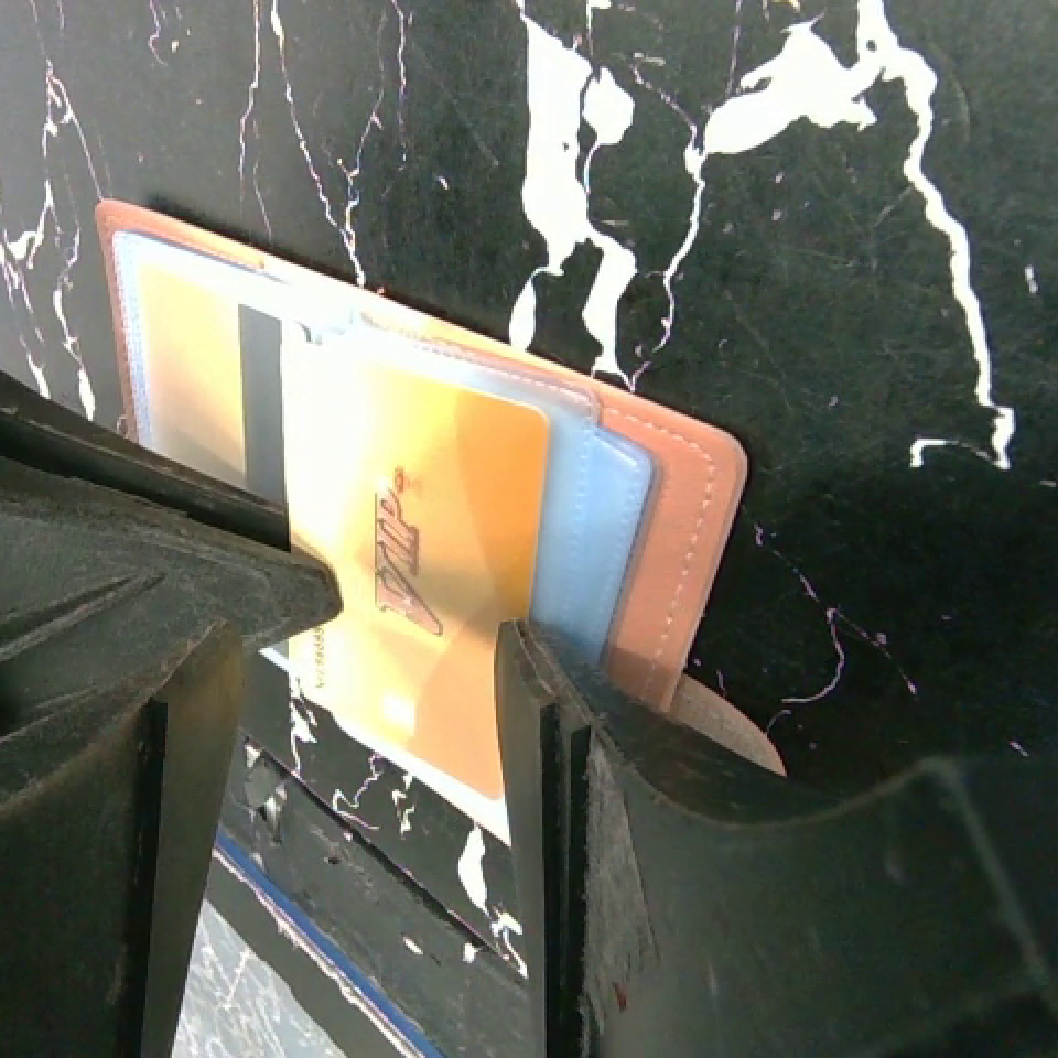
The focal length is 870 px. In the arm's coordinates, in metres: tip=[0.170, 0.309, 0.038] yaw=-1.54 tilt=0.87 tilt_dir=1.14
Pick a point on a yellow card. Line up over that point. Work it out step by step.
Yellow card: at (437, 552)
Spot straight below the gripper: (437, 596)
Gap right in the picture: about 0.000 m
Gap up in the picture: about 0.009 m
Picture right, in the arm's axes = (cos(yaw), sin(yaw)) = (cos(-1.54), sin(-1.54)) = (0.031, -1.000)
Picture up, in the arm's axes = (-sin(yaw), cos(yaw)) = (1.000, 0.031)
Move = gap right * picture right + gap up * picture up = 0.000 * (0.031, -1.000) + 0.009 * (1.000, 0.031) = (0.009, 0.000) m
New position = tip + move = (0.170, 0.309) + (0.009, 0.000) = (0.179, 0.309) m
Length of the move = sqrt(0.009^2 + 0.000^2) = 0.009 m
Lined up already (within 0.02 m)? 0.009 < 0.02, so yes
